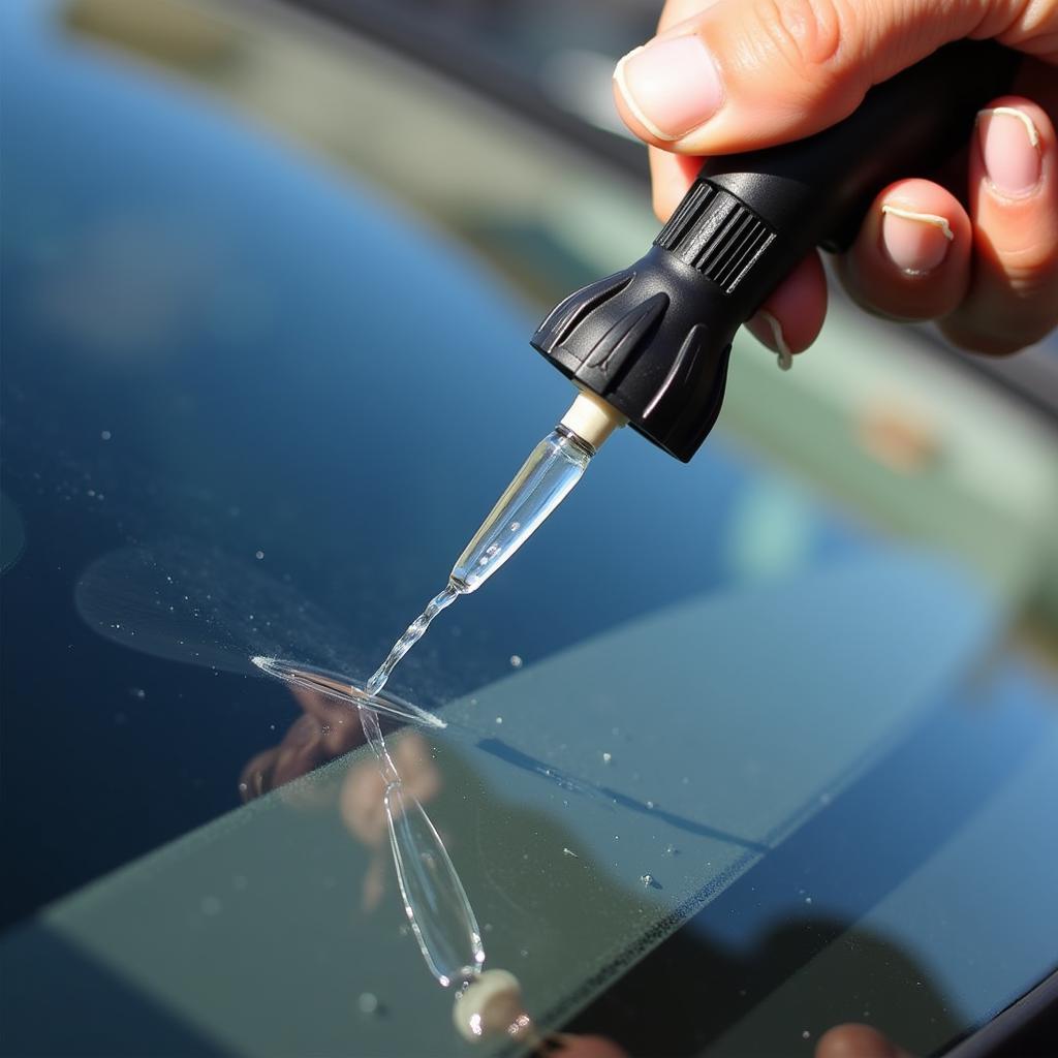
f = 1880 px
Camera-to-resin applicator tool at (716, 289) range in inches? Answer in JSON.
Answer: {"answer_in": 9.9}
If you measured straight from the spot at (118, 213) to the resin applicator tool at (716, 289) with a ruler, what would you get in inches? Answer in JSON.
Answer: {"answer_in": 5.0}
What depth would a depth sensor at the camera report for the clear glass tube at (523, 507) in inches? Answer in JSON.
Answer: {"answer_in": 9.9}
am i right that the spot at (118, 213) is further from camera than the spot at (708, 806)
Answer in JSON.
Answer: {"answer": true}
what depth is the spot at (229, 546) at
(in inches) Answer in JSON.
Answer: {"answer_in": 10.2}
